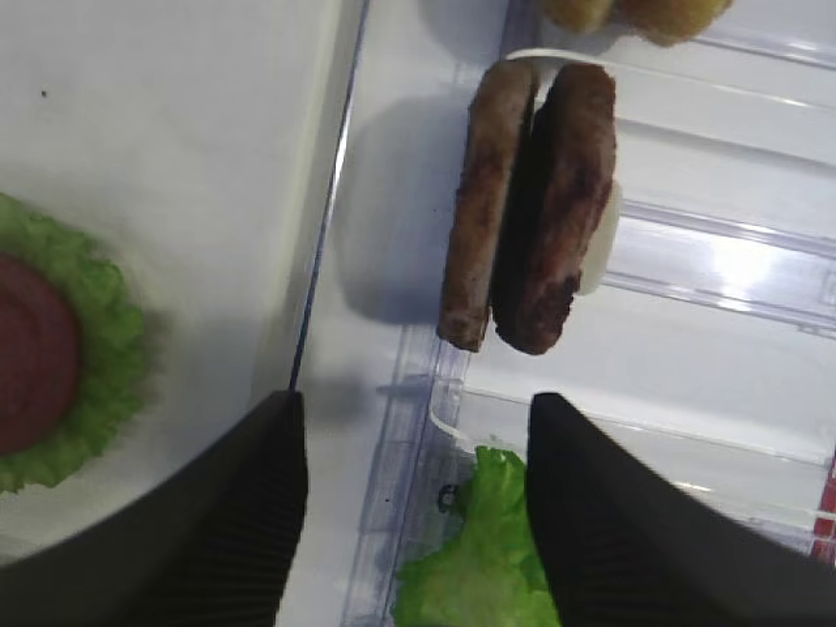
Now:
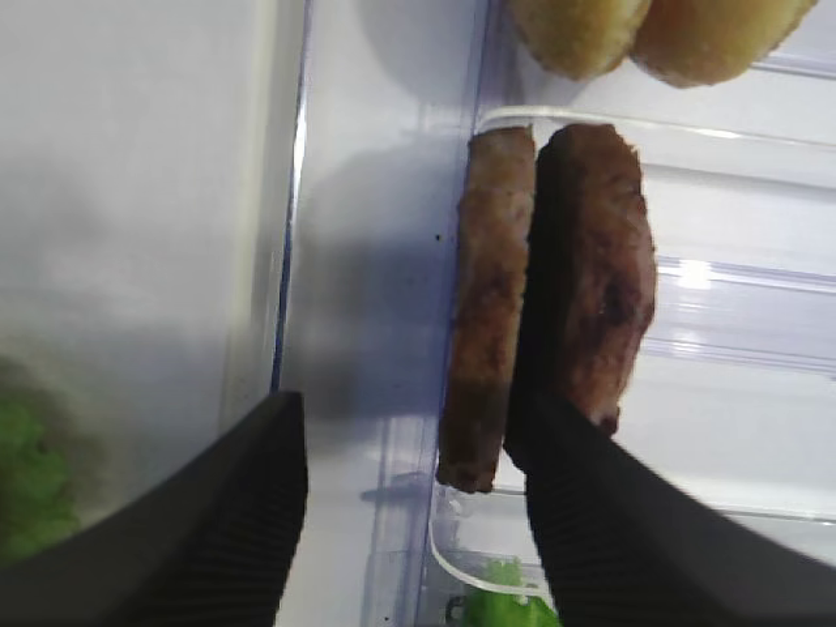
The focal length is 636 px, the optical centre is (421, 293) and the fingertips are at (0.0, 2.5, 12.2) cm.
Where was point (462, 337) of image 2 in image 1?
[462, 201]
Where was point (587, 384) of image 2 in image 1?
[555, 246]
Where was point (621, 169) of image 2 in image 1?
[599, 88]
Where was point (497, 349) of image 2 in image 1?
[487, 210]
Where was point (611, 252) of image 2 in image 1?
[582, 143]
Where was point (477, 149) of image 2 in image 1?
[490, 71]
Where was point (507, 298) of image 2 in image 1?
[498, 171]
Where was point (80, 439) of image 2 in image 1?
[154, 312]
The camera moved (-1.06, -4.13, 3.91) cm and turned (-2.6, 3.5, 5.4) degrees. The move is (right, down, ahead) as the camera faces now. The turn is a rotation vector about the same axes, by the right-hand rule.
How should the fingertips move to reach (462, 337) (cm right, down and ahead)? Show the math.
Match in image 1: (462, 201)
Lens distortion: small
With the camera's turn undone = (462, 201) rotated by (2.6, -3.5, -5.4) degrees = (413, 170)
Disparity in y = 170 - 337 = -167 px
Pixels from centre = 170 - 293 = -123 px
Depth = (focal length · move down - pixels from centre · move ahead) / disparity = (636 · (-4.13) - (-123) · 3.91) / (-167) = (-2626.68 - (-480.93)) / (-167) = -2145.75 / (-167) = 12.8 cm
Right of the camera = (x - centre x) · depth / focal length = (462 - 421) · 12.8 / 636 = 0.8 cm
Down from the camera = (y - centre y) · depth / focal length = (337 - 293) · 12.8 / 636 = 0.9 cm
From the fingertips = (right, down, depth) - fingertips = (0.8, 0.9, 12.8) - (0.0, 2.5, 12.2) = (0.8, -1.6, 0.6) cm
If I closed now, would that point be between the fingertips? maybe
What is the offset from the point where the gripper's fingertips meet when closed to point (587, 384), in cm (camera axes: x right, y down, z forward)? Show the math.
Match in image 1: (555, 246)
Lens distortion: small
With the camera's turn undone = (555, 246) rotated by (2.6, -3.5, -5.4) degrees = (509, 207)
Disparity in y = 207 - 384 = -177 px
Pixels from centre = 207 - 293 = -86 px
Depth = (focal length · move down - pixels from centre · move ahead) / disparity = (636 · (-4.13) - (-86) · 3.91) / (-177) = (-2626.68 - (-336.26)) / (-177) = -2290.42 / (-177) = 12.9 cm
Right of the camera = (x - centre x) · depth / focal length = (587 - 421) · 12.9 / 636 = 3.4 cm
Down from the camera = (y - centre y) · depth / focal length = (384 - 293) · 12.9 / 636 = 1.8 cm
From the fingertips = (right, down, depth) - fingertips = (3.4, 1.8, 12.9) - (0.0, 2.5, 12.2) = (3.4, -0.7, 0.7) cm
If I closed now, would that point be between the fingertips? maybe
